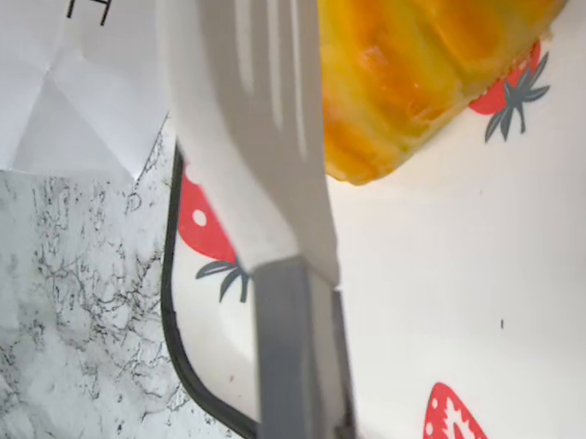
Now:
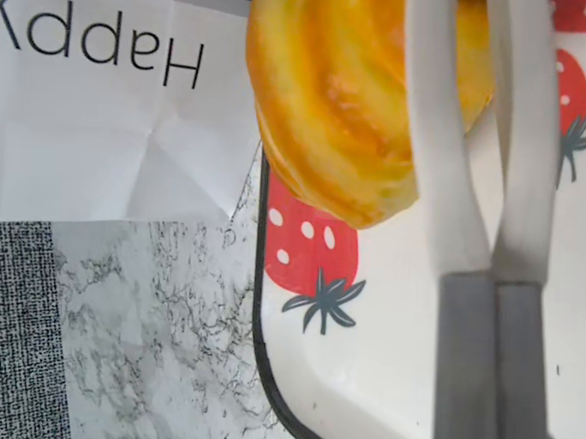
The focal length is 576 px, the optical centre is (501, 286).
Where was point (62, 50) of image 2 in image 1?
out of view
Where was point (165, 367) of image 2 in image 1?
[47, 351]
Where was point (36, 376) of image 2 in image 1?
out of view
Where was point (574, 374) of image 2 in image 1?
[518, 327]
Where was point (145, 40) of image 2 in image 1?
out of view
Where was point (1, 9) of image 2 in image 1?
out of view
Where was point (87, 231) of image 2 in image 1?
out of view
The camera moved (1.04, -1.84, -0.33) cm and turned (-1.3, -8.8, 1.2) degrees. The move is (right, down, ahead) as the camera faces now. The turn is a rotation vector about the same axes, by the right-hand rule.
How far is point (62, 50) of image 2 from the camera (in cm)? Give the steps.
Same point in image 1: out of view, so can't triangulate
Depth by eye ≈ 21.2 cm
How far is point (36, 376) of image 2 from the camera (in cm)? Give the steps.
Same point in image 1: out of view, so can't triangulate
Depth by eye ≈ 61.3 cm
